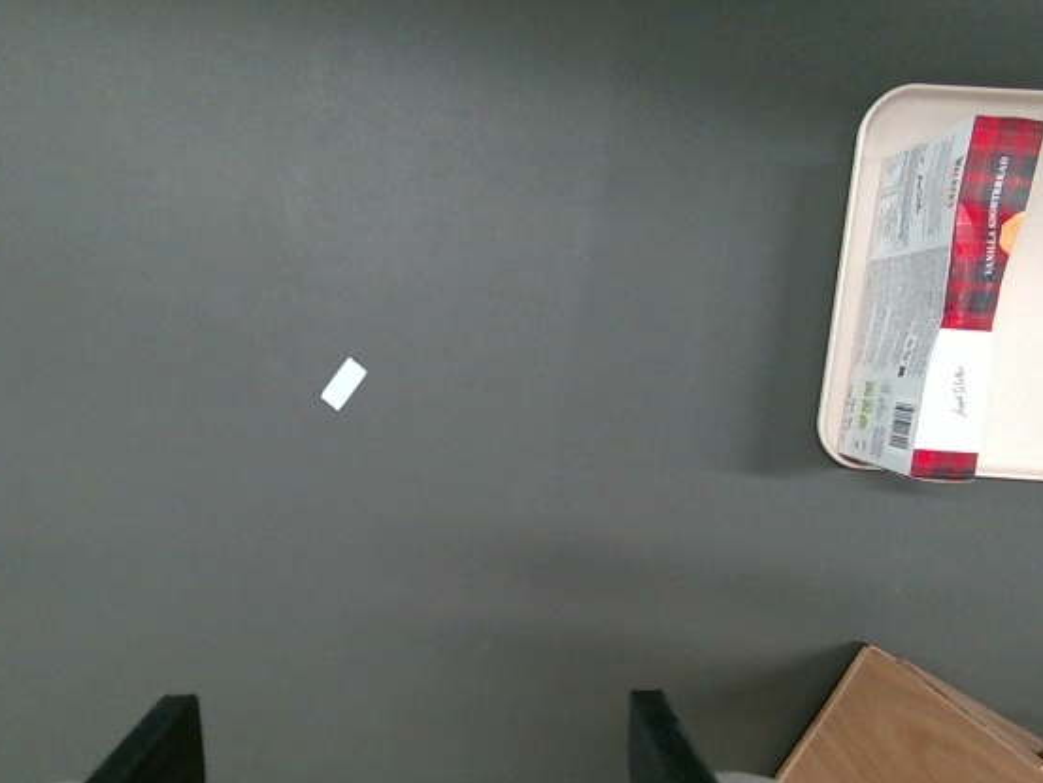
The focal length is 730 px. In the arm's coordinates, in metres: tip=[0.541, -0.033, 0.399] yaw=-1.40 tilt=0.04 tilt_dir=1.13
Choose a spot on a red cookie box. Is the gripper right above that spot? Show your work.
Red cookie box: pixel (940, 302)
Going straight down, the gripper lands at: (463, 459)
Error right in the picture ≈ 0.284 m
Error up in the picture ≈ 0.103 m
Picture right, in the arm's axes = (cos(yaw), sin(yaw)) = (cos(-1.40), sin(-1.40)) = (0.170, -0.985)
Picture up, in the arm's axes = (-sin(yaw), cos(yaw)) = (0.985, 0.170)
Move = error right * picture right + error up * picture up = 0.284 * (0.170, -0.985) + 0.103 * (0.985, 0.170) = (0.150, -0.262) m
New position = tip + move = (0.541, -0.033) + (0.150, -0.262) = (0.691, -0.295) m
Distance to move = sqrt(0.150^2 + (-0.262)^2) = 0.302 m
Lined up (within 0.02 m)? 0.302 >= 0.02, so no
